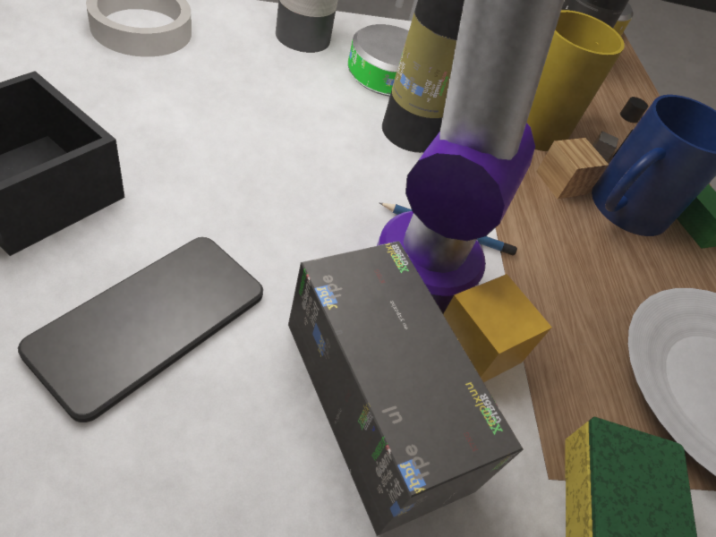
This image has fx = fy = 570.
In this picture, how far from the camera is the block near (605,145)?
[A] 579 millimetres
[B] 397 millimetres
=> A
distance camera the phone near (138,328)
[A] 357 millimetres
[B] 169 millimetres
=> A
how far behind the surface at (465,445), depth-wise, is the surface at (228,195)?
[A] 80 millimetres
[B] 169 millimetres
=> B
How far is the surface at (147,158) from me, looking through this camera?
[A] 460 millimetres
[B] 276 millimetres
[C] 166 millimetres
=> A
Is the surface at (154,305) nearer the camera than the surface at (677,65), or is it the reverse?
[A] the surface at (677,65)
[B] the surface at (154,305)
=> B
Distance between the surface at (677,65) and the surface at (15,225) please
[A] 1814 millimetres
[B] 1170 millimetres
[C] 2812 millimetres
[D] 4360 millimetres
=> C
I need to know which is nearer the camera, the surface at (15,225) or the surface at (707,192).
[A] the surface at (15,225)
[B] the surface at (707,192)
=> A
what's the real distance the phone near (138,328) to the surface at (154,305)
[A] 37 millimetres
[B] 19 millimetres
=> B
